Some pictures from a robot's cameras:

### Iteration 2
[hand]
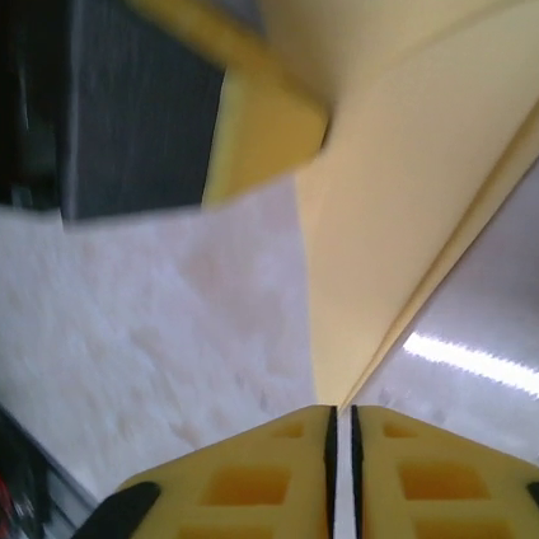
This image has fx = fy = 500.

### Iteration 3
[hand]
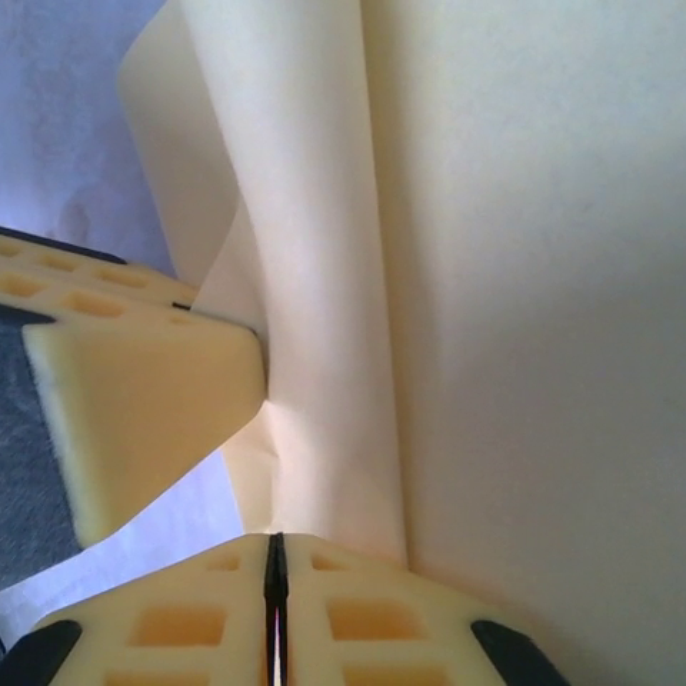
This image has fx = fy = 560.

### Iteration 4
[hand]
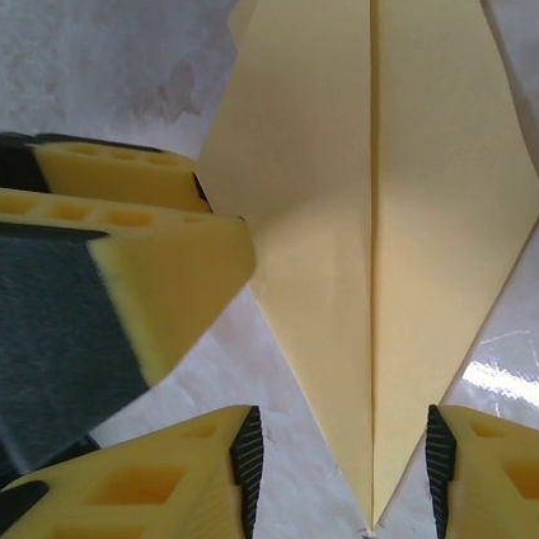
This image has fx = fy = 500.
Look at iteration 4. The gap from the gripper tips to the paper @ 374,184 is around 8.4 cm.
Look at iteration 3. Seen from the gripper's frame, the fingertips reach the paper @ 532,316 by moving 2.9 cm right, 4.8 cm up and 0.9 cm back.
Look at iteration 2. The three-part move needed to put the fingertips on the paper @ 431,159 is 2.2 cm right, 3.6 cm up and 5.4 cm forward.
